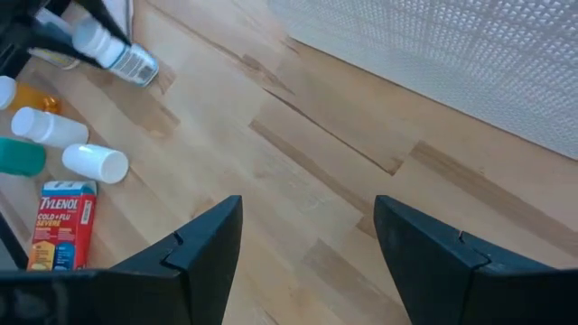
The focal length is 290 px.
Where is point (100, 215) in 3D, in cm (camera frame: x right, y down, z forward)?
(-23.7, 6.8, 37.1)

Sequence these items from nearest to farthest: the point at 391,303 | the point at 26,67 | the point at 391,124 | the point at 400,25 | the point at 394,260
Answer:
1. the point at 394,260
2. the point at 400,25
3. the point at 391,303
4. the point at 391,124
5. the point at 26,67

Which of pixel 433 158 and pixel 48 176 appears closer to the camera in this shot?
pixel 433 158

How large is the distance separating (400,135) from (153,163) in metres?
0.285

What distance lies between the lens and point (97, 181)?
1.258 feet

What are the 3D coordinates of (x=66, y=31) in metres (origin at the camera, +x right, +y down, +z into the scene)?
(-0.255, -0.151, 0.337)

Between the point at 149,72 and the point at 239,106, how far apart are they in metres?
0.141

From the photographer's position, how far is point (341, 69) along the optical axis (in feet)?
1.022

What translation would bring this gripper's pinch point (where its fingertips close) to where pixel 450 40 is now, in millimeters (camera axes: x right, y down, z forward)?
(87, -91, 65)

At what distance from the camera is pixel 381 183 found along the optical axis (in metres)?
0.275

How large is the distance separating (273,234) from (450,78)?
207mm

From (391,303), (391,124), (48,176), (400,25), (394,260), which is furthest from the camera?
(48,176)

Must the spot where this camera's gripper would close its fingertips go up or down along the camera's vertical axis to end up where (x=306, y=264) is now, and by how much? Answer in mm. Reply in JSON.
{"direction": "down", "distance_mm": 79}

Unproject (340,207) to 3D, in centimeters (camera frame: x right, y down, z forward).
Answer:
(5.0, 4.4, 28.3)

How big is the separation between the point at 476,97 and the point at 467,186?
7.7 cm

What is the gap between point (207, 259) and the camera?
71 millimetres

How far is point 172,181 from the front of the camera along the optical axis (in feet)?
1.142

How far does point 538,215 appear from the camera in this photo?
23.3cm

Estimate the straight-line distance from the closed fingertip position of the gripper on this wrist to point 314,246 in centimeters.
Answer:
18.5

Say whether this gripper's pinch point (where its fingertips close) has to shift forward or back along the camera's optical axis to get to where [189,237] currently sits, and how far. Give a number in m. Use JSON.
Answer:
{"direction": "back", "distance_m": 0.037}

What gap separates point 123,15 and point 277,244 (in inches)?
14.63

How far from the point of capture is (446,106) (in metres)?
0.271

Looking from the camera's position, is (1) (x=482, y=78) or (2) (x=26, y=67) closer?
(1) (x=482, y=78)

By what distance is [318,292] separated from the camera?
27.3 centimetres

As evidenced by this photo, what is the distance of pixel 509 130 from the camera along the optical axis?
244 millimetres

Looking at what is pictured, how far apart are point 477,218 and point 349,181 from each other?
111 mm

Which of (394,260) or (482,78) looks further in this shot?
(482,78)
